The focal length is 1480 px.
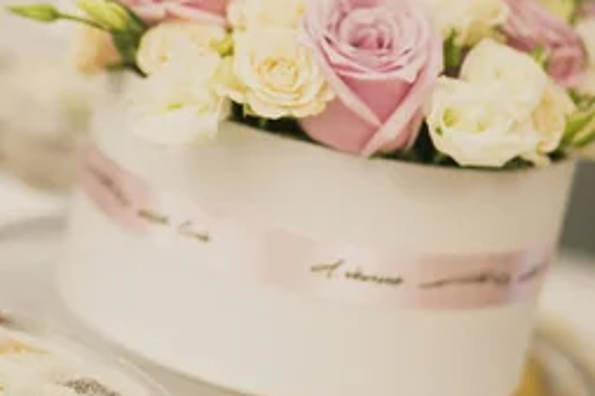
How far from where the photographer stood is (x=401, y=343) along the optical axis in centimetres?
86

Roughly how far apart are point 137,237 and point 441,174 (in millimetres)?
179

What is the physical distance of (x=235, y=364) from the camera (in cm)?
85

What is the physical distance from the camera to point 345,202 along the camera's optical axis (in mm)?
822

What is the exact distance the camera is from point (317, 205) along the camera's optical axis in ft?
2.70

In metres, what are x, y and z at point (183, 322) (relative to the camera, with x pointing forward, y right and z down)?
(0.85, -0.07, 0.07)

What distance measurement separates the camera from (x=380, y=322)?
85 centimetres

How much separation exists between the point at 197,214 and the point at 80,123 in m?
0.45

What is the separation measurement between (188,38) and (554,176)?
240 millimetres

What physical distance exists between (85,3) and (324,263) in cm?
20

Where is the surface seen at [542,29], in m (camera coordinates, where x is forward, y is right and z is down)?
(0.87, 0.14, -0.10)

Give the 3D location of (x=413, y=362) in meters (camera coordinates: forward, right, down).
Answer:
(0.87, 0.07, 0.10)

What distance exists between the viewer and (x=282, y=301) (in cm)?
84

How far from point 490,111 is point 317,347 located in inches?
6.7

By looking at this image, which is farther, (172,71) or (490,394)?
(490,394)

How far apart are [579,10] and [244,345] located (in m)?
0.31

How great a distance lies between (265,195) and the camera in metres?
0.82

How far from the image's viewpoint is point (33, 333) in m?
0.79

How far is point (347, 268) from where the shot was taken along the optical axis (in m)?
0.83
